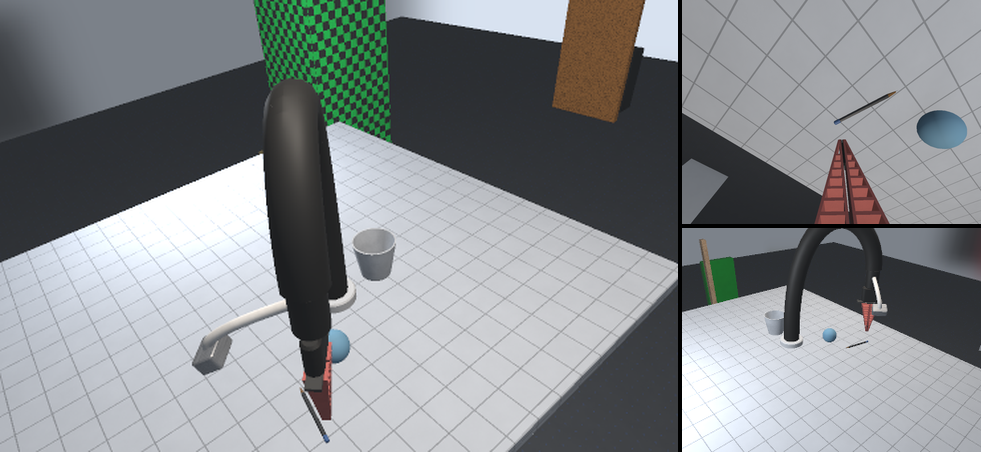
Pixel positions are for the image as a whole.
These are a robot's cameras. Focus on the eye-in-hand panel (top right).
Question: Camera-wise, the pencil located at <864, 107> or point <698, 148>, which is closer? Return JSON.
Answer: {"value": "pencil located at <864, 107>"}

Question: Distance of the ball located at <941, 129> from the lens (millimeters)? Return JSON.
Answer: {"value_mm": 166}

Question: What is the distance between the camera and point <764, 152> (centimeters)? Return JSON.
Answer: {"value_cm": 25.6}

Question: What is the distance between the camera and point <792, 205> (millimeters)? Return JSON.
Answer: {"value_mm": 2011}

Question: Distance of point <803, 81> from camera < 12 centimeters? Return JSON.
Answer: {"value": false}

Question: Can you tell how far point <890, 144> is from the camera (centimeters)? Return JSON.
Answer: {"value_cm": 24.1}

